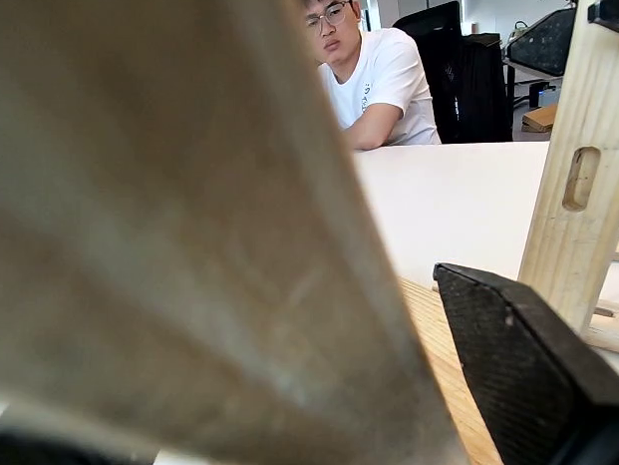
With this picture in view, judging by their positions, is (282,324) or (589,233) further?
(589,233)

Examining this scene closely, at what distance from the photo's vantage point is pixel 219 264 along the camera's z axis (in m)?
0.08

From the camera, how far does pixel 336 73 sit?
102.8 centimetres

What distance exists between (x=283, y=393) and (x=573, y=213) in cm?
15.7

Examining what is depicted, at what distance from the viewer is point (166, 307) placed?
76 millimetres

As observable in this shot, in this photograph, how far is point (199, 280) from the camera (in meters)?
0.08

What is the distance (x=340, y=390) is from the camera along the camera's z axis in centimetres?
7.0

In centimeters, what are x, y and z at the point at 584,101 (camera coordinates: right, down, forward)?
(11.4, -5.4, 12.5)

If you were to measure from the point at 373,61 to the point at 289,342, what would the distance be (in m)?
1.05

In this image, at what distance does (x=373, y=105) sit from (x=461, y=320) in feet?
3.11

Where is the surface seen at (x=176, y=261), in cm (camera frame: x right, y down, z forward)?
(-3.6, 0.8, 8.3)

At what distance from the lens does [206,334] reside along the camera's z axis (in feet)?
0.24

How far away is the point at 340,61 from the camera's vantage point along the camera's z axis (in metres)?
0.99

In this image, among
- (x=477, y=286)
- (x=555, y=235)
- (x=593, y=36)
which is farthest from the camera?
(x=555, y=235)

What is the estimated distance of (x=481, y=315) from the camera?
0.07m

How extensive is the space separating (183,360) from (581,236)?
0.18m

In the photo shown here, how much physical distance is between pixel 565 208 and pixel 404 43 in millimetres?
975

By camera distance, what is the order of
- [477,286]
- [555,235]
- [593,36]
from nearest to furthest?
[477,286]
[593,36]
[555,235]

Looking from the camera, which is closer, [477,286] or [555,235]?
[477,286]

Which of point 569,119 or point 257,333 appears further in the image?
point 569,119

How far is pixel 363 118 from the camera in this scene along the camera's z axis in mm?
933

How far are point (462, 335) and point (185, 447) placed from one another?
2.97 inches

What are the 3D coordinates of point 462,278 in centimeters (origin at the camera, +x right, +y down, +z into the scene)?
(3.6, 1.1, 7.0)
